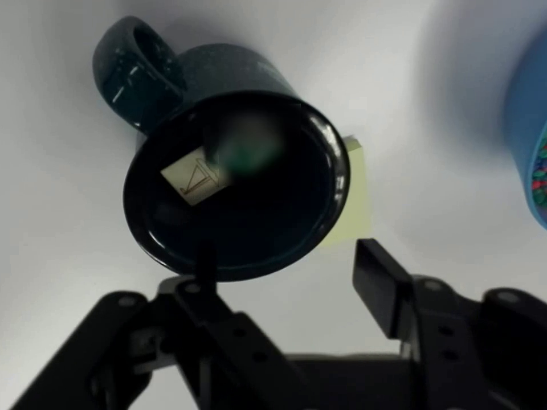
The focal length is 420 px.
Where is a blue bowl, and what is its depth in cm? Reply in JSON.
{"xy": [526, 116], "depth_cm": 24.7}
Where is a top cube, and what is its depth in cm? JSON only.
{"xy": [191, 178], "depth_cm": 23.6}
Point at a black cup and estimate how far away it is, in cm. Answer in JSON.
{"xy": [255, 228], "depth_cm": 22.9}
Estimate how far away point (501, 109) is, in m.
0.291
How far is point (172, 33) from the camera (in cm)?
23.6
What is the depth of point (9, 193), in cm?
28.5
